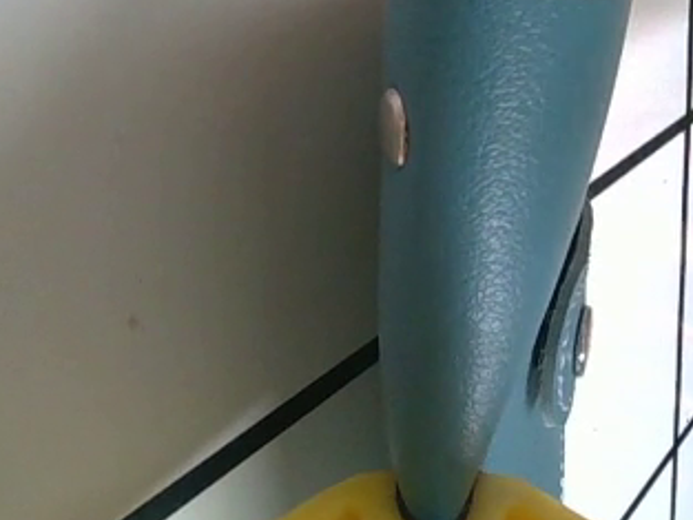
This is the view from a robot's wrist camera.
Query: For this image, determine the depth of the point at [204, 310].
Result: 10.3cm
Query: For this image, determine the depth of the point at [74, 229].
Result: 8.8cm
Query: For this image, determine the depth of the point at [331, 40].
Result: 10.9cm
Query: For this image, determine the depth of the point at [547, 512].
Result: 8.2cm
Query: For this image, determine the depth of the point at [669, 138].
Result: 20.3cm
Query: For this image, determine the depth of the point at [448, 89].
Result: 6.9cm
Query: How far into the scene is the point at [29, 74], counting from the camera?
Result: 8.1cm
